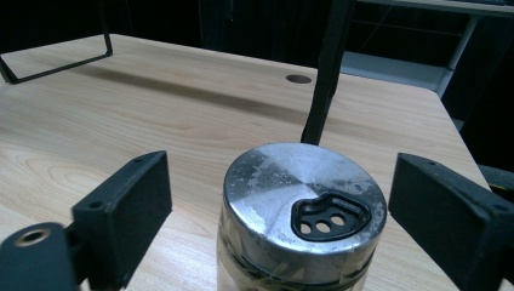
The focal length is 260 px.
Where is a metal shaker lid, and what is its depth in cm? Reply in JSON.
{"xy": [302, 222], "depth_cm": 8.0}
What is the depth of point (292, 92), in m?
0.44
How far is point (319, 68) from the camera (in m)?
0.22
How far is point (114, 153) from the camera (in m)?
0.27
